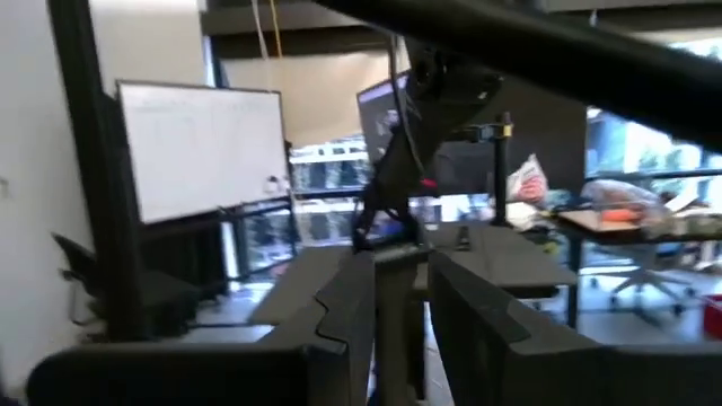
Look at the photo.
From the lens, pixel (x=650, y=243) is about 1814 mm away.
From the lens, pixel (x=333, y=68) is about 3069 mm away.
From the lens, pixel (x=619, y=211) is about 1980 mm away.
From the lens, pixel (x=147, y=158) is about 2268 mm away.
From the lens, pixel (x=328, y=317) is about 65 mm away.
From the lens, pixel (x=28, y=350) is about 2168 mm away.
